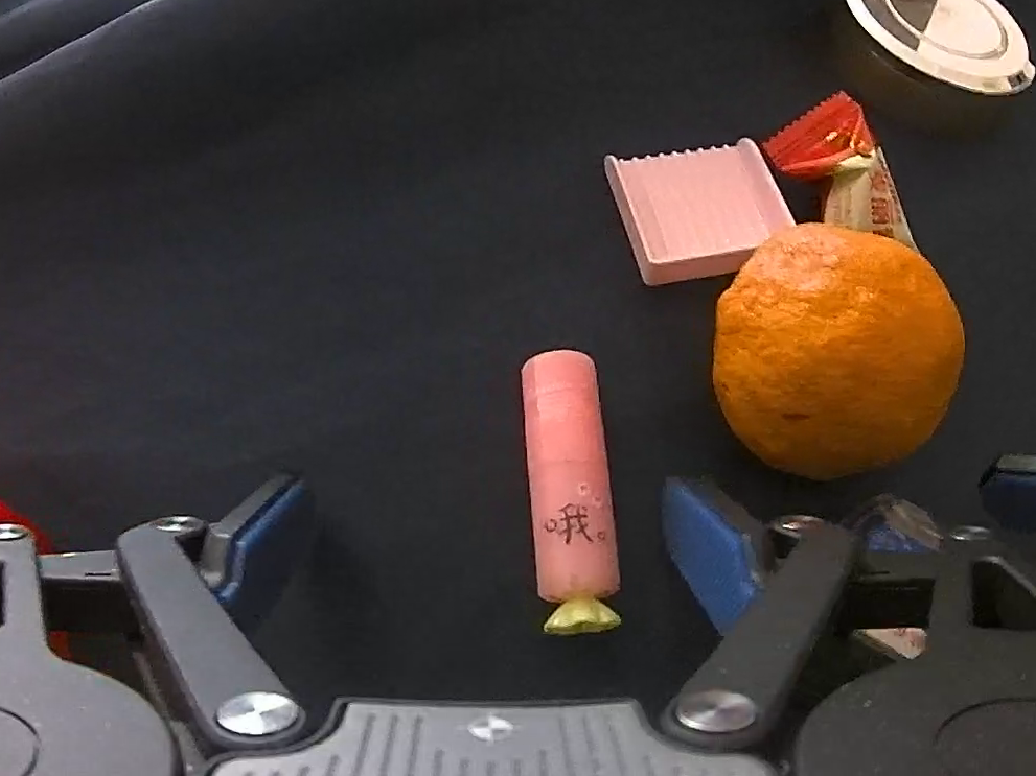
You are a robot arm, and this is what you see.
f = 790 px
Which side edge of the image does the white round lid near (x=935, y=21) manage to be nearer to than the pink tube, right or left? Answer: right
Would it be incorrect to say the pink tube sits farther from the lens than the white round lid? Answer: yes
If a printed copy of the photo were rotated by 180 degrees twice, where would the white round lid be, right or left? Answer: right
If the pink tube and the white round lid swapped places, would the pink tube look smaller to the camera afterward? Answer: yes
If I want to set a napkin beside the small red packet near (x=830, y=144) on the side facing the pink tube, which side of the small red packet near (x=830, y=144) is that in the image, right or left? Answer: left
